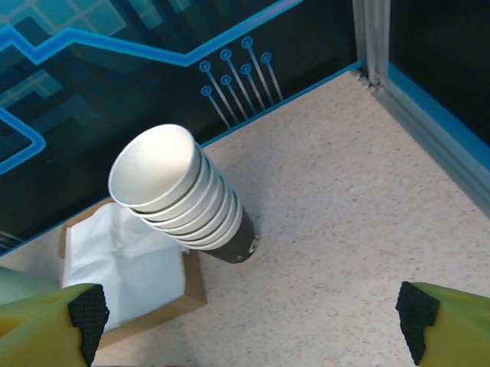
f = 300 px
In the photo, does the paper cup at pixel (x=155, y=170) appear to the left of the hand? Yes.
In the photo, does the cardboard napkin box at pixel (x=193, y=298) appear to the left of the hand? Yes.
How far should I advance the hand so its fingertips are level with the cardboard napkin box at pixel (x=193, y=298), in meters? About 0.205m.
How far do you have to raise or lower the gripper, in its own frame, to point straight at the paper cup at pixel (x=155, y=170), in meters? Down by 0.043m.
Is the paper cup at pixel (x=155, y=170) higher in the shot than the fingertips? Yes.
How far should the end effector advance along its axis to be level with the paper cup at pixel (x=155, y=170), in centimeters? About 20.1cm.
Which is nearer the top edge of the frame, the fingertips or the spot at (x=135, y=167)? The spot at (x=135, y=167).
